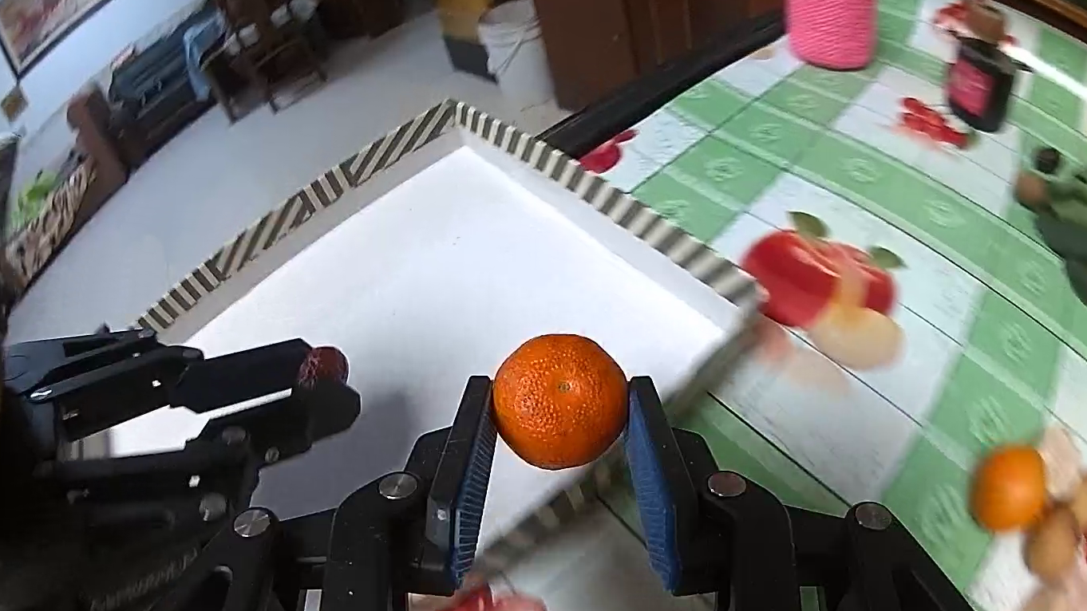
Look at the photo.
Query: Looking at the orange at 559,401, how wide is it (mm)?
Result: 31mm
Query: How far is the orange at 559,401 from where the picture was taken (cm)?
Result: 10.4cm
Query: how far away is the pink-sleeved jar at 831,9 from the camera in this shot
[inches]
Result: 11.4in
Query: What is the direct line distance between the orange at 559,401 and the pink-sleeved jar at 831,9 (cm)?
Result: 35.8cm
